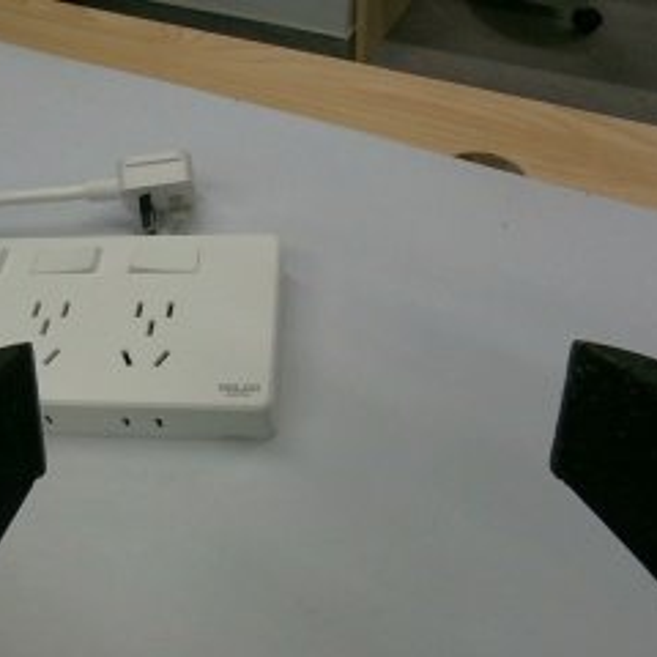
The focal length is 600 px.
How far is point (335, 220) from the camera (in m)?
0.29
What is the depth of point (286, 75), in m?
0.41
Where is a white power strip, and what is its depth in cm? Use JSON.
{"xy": [143, 313], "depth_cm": 23.7}
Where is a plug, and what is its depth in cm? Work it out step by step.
Position in the image: (154, 176)
Edge pixels: (123, 196), (194, 189)
Size in the image = sqrt((194 - 123)^2 + (196 - 189)^2) = 71 px
Actual size ≈ 3.4 cm
Distance from the camera = focal length * actual size / size in the image = 600 * 3.4 / 71 = 28.7 cm
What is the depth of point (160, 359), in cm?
22.4
